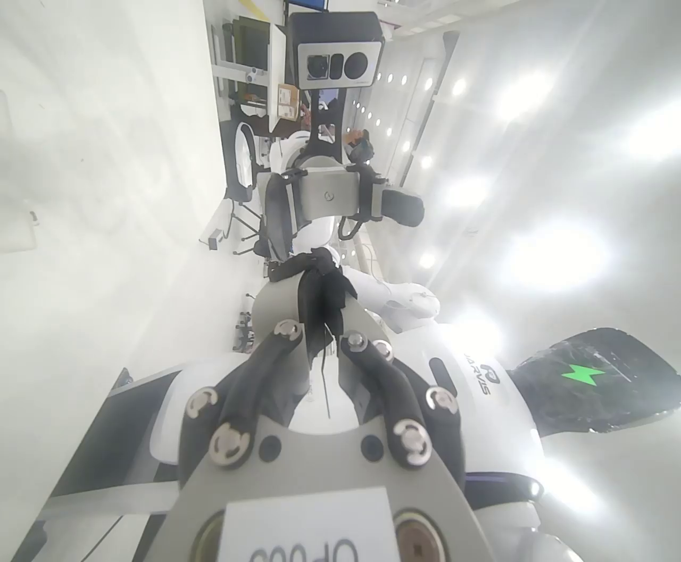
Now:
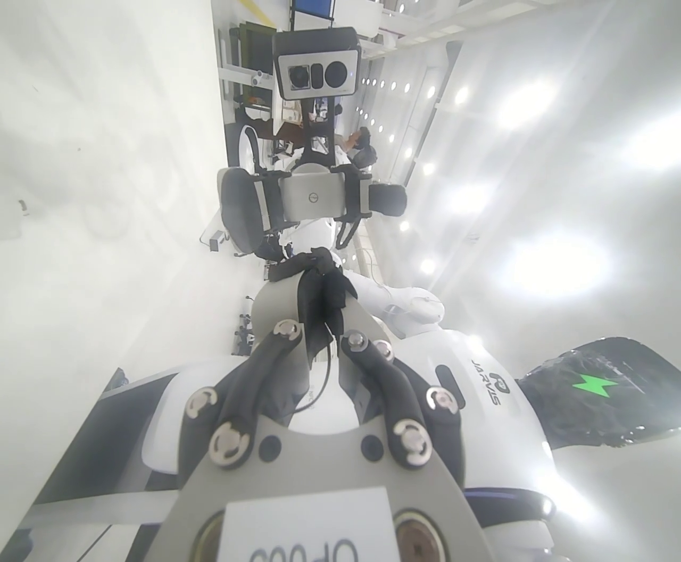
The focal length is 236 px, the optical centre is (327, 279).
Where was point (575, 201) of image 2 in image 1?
[574, 192]
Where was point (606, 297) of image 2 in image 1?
[604, 288]
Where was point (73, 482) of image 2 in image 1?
[84, 475]
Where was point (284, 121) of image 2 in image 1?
[280, 118]
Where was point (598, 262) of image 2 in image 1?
[596, 253]
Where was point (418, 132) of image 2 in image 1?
[416, 125]
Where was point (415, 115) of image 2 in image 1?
[413, 108]
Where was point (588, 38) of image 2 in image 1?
[586, 26]
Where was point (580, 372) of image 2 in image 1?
[569, 362]
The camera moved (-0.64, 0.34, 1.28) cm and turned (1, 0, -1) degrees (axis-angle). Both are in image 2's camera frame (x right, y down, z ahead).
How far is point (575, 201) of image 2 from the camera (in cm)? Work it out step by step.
In image 1: (574, 192)
Lens distortion: small
With the camera's turn undone = (574, 192) rotated by (-1, 0, 1) degrees = (574, 201)
Disparity in x = 574 - 575 = -1 px, too small to triangulate
Estimated depth ~ 320.4 cm
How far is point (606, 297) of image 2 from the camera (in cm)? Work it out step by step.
In image 1: (604, 288)
Lens distortion: small
With the camera's turn undone = (604, 288) rotated by (-1, 0, 1) degrees = (604, 297)
Disparity in x = 604 - 606 = -2 px, too small to triangulate
Estimated depth ~ 296.8 cm
